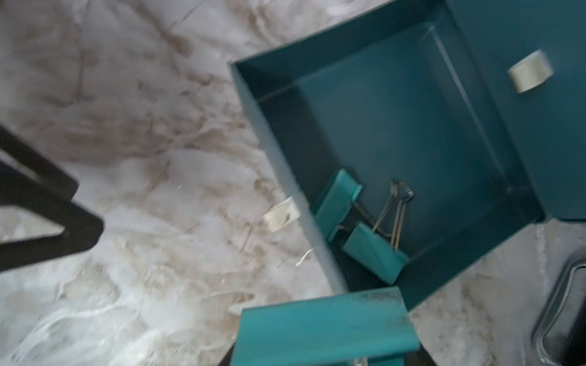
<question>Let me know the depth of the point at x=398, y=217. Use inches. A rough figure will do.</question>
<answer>9 inches</answer>
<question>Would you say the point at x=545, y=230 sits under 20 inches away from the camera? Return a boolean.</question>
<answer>True</answer>
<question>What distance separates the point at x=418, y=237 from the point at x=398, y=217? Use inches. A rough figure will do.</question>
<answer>1 inch</answer>
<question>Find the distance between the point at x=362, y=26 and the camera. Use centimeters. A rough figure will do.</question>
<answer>21 centimeters</answer>
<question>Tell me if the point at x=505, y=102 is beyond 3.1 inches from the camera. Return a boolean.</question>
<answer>True</answer>
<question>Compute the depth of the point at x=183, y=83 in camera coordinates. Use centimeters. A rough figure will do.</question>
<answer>24 centimeters</answer>
